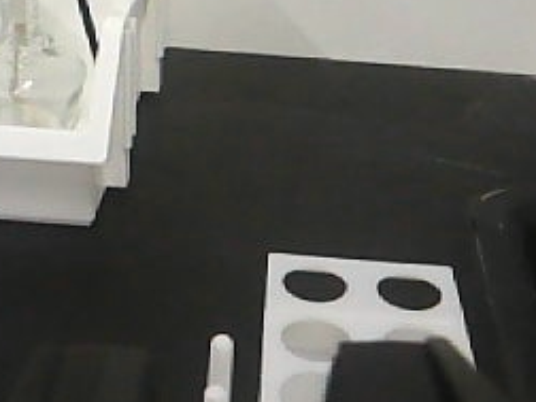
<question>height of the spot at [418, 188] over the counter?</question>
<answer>It's 0 mm up.</answer>
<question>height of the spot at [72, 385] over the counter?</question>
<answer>It's 248 mm up.</answer>
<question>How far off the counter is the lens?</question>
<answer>The camera is at 318 mm.</answer>
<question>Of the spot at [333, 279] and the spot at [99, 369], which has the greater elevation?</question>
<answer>It's the spot at [99, 369].</answer>
